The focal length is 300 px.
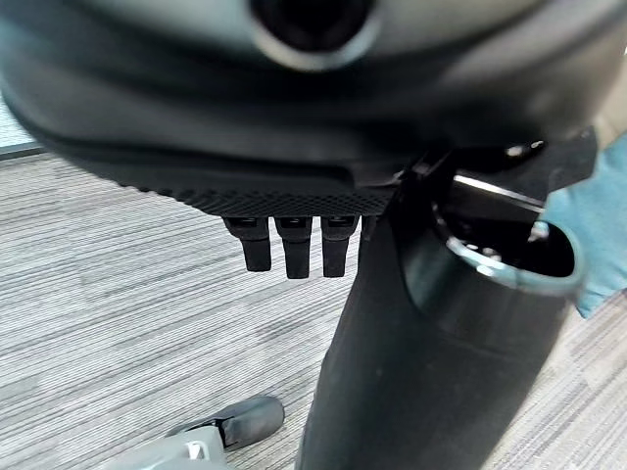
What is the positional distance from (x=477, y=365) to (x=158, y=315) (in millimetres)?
588

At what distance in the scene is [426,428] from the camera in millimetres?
73

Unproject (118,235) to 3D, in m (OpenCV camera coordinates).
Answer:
(-0.392, -0.020, 0.556)

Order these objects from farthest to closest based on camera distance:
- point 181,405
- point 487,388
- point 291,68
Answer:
1. point 181,405
2. point 487,388
3. point 291,68

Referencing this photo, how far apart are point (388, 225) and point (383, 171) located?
0.054 ft

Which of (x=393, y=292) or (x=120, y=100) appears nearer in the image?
(x=120, y=100)

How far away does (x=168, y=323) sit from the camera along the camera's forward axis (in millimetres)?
536

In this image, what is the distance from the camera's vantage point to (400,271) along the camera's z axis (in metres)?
0.07

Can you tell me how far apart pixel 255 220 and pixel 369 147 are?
0.265 ft

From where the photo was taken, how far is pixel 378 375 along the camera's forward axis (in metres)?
0.08

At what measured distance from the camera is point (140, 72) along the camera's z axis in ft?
0.15

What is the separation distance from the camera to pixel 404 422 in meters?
0.08

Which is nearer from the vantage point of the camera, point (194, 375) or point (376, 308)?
point (376, 308)

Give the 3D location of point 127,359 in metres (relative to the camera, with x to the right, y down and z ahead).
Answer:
(-0.340, 0.193, 0.506)

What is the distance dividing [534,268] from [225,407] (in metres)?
0.57

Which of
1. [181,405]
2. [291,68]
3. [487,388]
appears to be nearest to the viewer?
[291,68]

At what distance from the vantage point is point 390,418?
7.8cm

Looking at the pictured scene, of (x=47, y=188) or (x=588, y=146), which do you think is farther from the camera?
(x=47, y=188)

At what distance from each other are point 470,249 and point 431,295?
0.01 m

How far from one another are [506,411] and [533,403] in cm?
93.9

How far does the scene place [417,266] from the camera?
0.217 ft

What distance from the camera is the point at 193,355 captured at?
53.1 centimetres

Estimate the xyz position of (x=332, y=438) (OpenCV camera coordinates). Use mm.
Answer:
(2, 63, 98)
